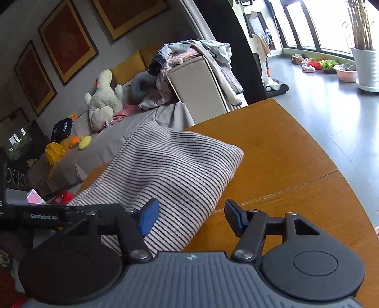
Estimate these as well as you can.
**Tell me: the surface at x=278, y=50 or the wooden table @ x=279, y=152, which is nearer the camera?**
wooden table @ x=279, y=152

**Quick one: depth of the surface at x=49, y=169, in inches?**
65.8

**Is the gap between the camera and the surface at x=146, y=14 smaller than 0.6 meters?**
No

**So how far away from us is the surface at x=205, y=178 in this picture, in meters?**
0.159

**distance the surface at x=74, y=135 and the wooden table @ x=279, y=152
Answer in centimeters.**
227.2

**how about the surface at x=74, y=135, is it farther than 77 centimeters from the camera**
Yes

